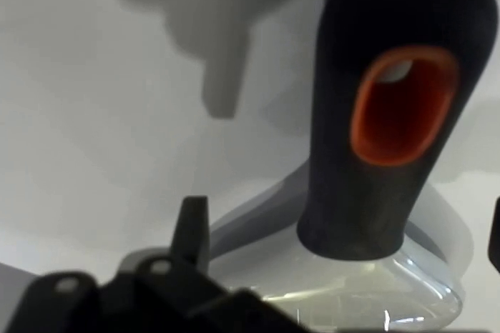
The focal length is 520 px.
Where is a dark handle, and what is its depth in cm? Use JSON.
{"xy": [408, 13], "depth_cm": 10.4}
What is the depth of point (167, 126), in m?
0.172
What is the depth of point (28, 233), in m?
0.253
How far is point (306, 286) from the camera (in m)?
0.205
